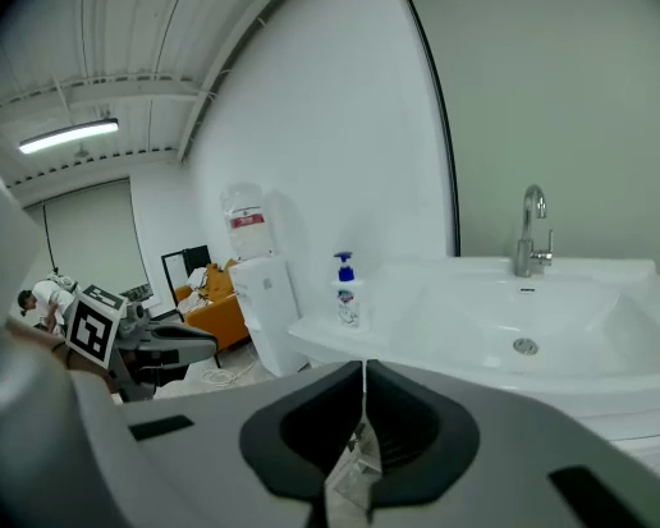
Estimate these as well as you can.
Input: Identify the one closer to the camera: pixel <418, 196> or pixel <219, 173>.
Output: Pixel <418, 196> is the nearer one.
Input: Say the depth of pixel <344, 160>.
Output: I'd estimate 79 cm.
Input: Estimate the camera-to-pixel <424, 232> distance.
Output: Depth: 64 cm.
